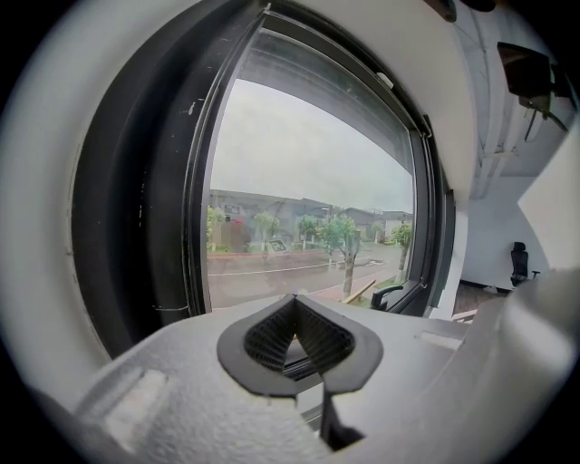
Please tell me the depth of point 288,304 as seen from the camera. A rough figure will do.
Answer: The depth is 9 cm.
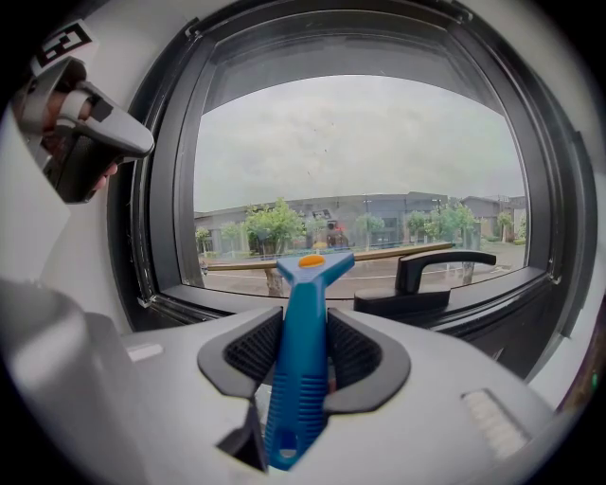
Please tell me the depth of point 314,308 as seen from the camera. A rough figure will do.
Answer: The depth is 10 cm.
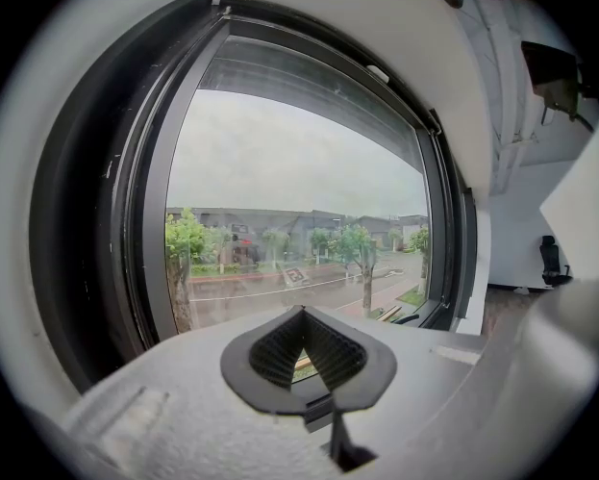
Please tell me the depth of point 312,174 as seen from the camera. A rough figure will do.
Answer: The depth is 26 cm.
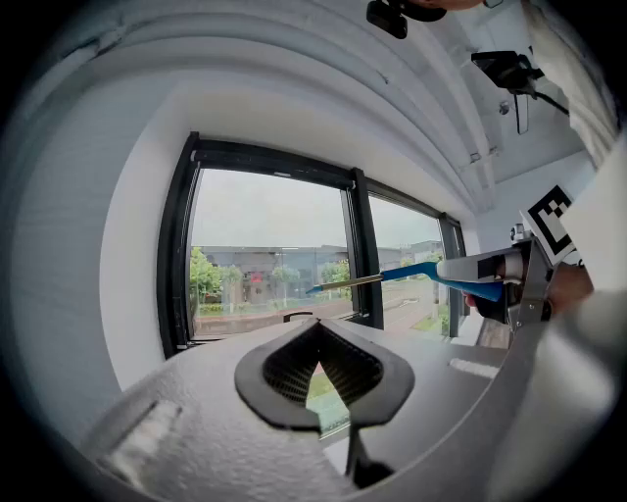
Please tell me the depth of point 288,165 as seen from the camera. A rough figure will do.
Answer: The depth is 64 cm.
